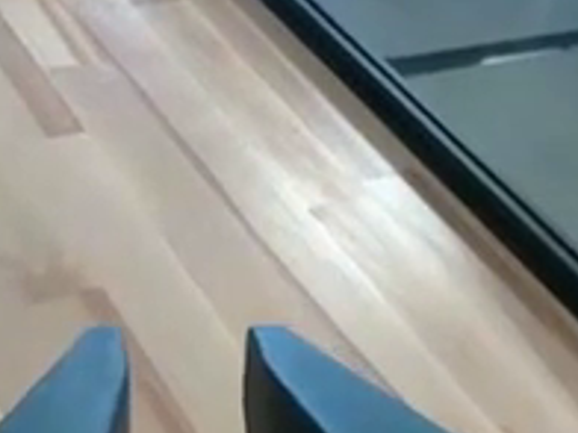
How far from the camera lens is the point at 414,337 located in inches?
18.36

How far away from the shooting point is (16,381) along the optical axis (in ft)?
1.198

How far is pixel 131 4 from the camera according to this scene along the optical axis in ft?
1.931

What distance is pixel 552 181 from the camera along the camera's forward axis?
2204 mm

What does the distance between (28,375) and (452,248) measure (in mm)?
247

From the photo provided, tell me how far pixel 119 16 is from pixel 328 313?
0.237 metres

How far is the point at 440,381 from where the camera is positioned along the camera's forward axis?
1.481 feet

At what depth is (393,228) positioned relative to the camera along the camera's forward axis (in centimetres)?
52.0

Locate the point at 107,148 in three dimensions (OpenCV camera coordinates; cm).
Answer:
(-9.4, -3.5, 48.4)

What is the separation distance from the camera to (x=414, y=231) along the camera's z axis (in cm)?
52.5

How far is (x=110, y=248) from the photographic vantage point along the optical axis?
435 millimetres

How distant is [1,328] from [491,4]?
2.530 m

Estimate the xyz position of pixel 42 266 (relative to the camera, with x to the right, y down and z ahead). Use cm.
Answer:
(-10.9, 2.2, 41.3)

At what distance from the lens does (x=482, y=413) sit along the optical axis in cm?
44.6

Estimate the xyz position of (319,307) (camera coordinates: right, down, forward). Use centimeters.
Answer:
(1.2, 4.2, 45.6)

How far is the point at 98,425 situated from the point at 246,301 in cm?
36.4
